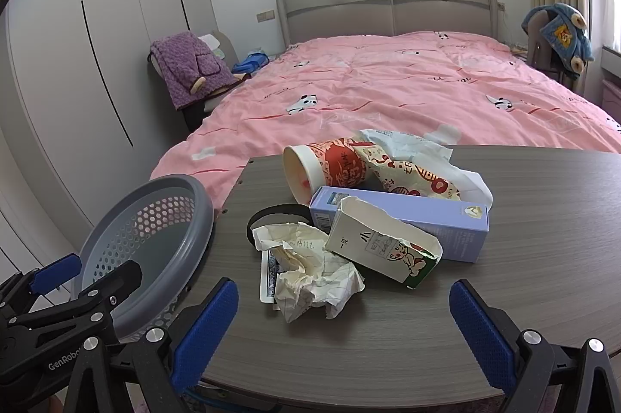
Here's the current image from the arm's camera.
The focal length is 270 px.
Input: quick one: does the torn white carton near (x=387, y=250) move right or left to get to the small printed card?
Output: left
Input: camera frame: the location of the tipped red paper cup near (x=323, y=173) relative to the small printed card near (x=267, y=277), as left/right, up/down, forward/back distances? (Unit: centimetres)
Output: 4.5 to the right, 9.2 up and 3.7 forward
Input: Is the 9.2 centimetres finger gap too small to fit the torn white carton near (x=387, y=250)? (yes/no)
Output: No
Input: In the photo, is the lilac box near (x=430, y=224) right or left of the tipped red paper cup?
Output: right
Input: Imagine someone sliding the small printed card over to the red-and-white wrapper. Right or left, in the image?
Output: right
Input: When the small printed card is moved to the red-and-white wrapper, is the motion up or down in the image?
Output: up
